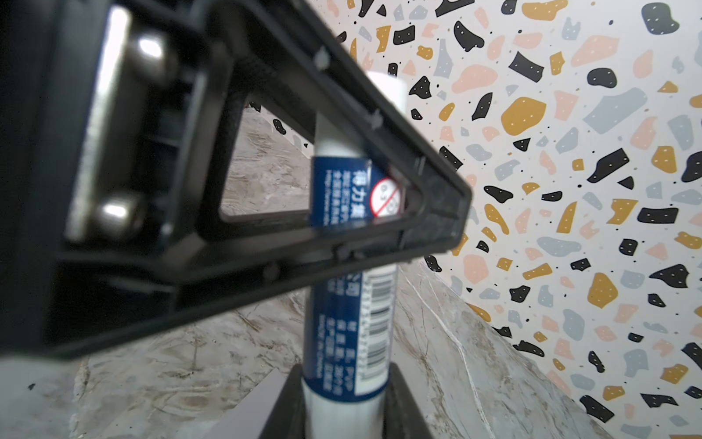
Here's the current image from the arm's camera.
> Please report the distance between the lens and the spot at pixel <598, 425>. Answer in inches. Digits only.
22.8
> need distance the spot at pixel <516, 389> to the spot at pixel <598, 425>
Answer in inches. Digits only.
7.6
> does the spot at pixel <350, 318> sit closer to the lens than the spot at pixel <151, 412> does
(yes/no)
yes
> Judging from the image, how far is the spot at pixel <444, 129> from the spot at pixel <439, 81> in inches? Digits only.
3.3
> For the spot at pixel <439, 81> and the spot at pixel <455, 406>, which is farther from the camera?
spot at pixel <439, 81>
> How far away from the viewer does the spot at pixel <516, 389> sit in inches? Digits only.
21.2
